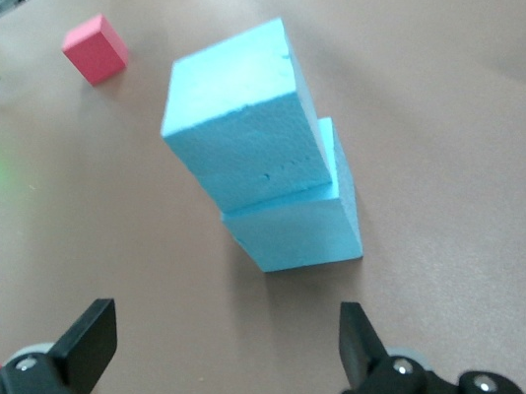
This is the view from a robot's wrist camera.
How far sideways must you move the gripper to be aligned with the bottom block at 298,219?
3.3 cm to the right
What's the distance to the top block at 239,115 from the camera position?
Around 14.7 cm
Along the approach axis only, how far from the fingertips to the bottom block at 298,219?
Around 3.3 cm
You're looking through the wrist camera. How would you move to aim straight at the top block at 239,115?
0.4 cm to the right, 8.2 cm up
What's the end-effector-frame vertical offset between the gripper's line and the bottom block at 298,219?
3.2 cm up
